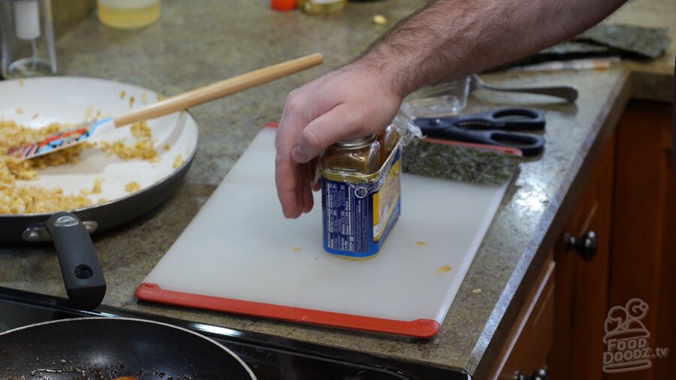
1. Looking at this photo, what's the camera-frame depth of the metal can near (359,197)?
1.18 m.
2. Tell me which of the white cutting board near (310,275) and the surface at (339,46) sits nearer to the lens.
The white cutting board near (310,275).
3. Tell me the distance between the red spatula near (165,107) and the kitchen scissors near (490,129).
0.36 m.
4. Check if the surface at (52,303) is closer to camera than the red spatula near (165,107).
Yep.
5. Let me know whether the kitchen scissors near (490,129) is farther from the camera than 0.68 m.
Yep.
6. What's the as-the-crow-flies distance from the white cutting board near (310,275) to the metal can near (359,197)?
0.09 m.
